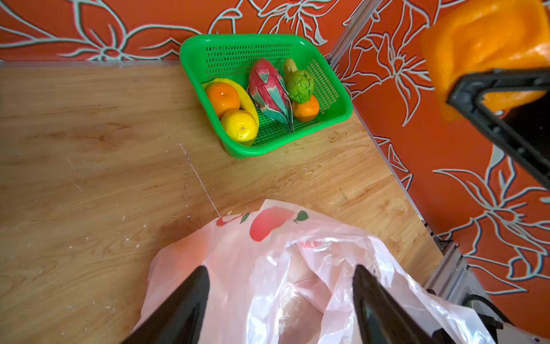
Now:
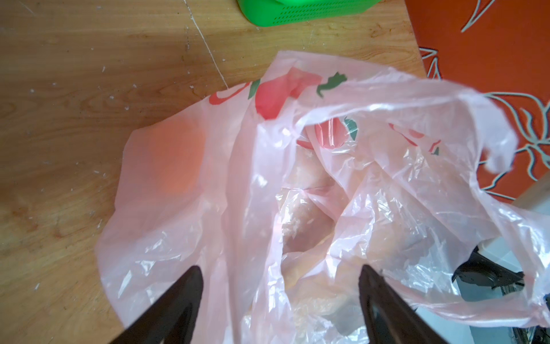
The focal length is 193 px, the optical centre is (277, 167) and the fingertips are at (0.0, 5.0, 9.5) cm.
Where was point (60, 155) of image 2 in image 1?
[82, 298]
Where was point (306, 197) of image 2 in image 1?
[296, 291]
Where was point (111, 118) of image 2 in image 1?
[125, 256]
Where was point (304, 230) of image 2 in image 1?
[296, 326]
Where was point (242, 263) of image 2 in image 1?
out of view
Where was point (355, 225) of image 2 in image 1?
[338, 320]
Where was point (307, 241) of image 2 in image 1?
[300, 337]
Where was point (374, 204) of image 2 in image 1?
[351, 298]
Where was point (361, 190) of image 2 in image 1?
[340, 284]
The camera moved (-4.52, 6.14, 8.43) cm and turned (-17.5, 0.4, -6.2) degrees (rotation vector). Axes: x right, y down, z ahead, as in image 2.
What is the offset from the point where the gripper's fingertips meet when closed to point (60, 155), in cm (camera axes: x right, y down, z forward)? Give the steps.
In image 1: (82, 298)
Lens distortion: small, but non-square pixels can throw off triangulation
Depth: about 20.0 cm
Right of the camera: about -22.6 cm
Down from the camera: about -1.1 cm
From the fingertips = (right, down, depth) - fingertips = (-22.6, -1.1, 20.0) - (0.0, 5.0, 9.5) = (-22.6, -6.1, 10.5) cm
Would the fingertips close on that exact spot? no
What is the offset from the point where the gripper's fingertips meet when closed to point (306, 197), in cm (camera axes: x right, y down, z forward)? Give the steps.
In image 1: (296, 291)
Lens distortion: small
Without the rotation = (296, 291) rotated by (17.5, -0.4, 6.2) degrees = (283, 221)
Shift in y = 221 - 197 = 24 px
Pixels from centre = 221 - 167 = 54 px
Depth = (focal length * move down - pixels from centre * move ahead) / shift = (193 * 6.14 - 54 * 8.43) / 24 = (1185.02 - 455.22) / 24 = 729.8 / 24 = 30.4 cm
Right of the camera: about 4.7 cm
Down from the camera: about 4.5 cm
From the fingertips = (right, down, depth) - fingertips = (4.7, 4.5, 30.4) - (0.0, 5.0, 9.5) = (4.7, -0.5, 20.9) cm
Would the fingertips close on that exact spot? no
